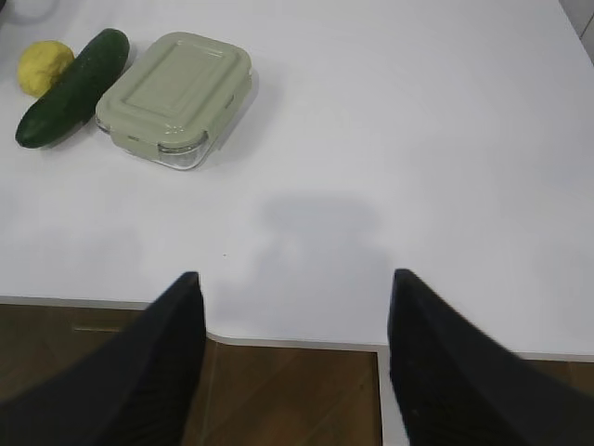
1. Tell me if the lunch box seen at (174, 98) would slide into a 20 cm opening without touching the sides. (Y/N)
Y
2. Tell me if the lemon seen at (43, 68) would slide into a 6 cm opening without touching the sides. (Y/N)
Y
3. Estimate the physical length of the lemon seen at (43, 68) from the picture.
around 6 cm
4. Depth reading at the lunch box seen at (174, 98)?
around 40 cm
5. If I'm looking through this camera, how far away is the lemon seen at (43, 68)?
around 45 cm
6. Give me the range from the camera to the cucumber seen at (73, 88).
around 44 cm
